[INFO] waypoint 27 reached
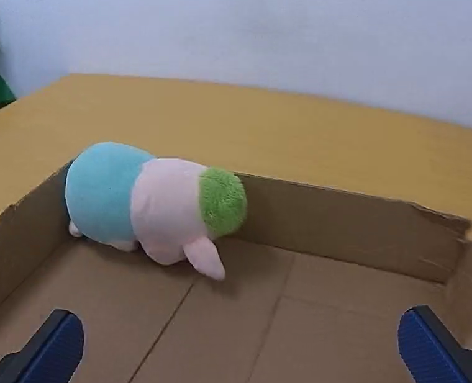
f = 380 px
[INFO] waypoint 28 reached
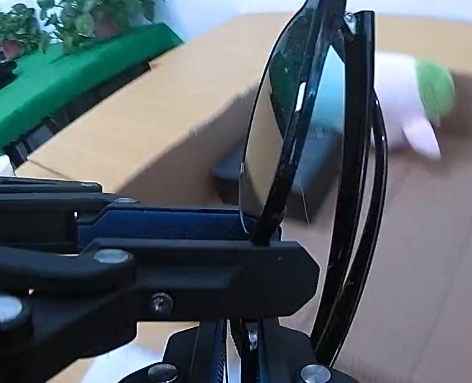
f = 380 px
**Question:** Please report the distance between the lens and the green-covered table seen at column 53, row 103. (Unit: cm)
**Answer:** 104.6 cm

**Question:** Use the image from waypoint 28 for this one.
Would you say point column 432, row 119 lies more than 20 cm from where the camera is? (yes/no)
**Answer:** yes

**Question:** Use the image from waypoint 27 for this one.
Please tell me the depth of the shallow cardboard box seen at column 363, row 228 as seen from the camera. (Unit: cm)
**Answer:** 36.5 cm

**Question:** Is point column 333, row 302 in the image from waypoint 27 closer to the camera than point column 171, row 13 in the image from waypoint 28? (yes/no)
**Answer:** yes

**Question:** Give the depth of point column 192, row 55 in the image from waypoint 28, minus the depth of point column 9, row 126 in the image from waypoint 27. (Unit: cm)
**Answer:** 14.6 cm

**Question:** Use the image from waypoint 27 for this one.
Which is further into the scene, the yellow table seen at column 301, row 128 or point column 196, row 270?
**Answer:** the yellow table seen at column 301, row 128

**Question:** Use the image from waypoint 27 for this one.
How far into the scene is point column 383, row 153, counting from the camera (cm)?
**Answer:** 59.7 cm

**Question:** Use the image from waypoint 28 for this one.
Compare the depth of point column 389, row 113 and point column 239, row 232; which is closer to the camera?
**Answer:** point column 239, row 232

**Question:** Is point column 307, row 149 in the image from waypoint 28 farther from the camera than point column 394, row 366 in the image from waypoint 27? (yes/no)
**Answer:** yes

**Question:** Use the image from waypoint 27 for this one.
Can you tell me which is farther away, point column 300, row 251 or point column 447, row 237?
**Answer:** point column 300, row 251

